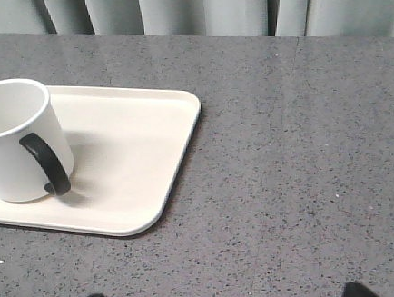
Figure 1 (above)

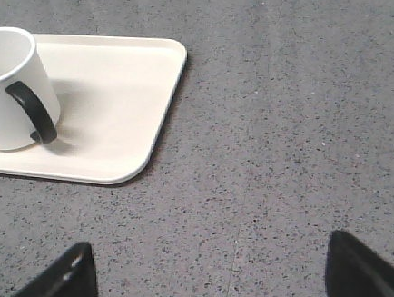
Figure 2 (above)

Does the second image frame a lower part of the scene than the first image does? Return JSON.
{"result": "yes"}
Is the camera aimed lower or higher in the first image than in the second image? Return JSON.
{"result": "higher"}
